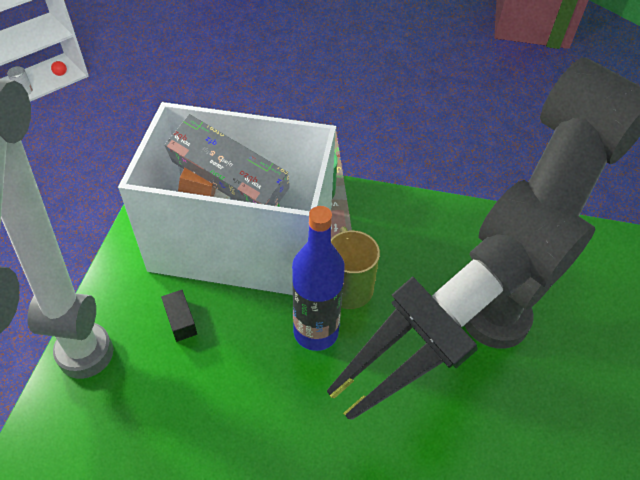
> What is the Euclidean distance between the mug located at column 357, row 259 and the bottle located at column 317, row 285? Tell me briefly.
23.6 cm or so.
> From the box located at column 179, row 315, how far is point column 566, row 250? Tell me briefly.
roughly 61.6 cm
> Could you work out the distance between point column 194, row 230 and point column 236, row 303? Tell me briefly.
Straight line: 16.2 cm.
